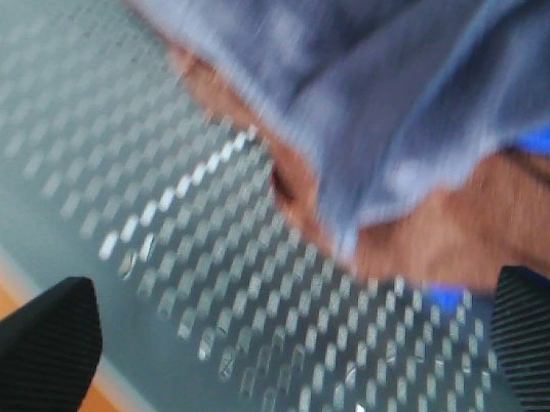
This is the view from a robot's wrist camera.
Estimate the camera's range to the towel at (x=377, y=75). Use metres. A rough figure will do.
~0.16 m.
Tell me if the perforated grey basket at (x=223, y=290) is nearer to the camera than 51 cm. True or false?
True.
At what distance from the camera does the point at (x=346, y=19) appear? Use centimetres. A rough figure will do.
~18 cm.
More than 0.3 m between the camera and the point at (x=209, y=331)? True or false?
False.
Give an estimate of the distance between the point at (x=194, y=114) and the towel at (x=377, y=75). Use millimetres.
~137 mm.
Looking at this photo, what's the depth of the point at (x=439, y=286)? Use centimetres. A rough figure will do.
~22 cm.
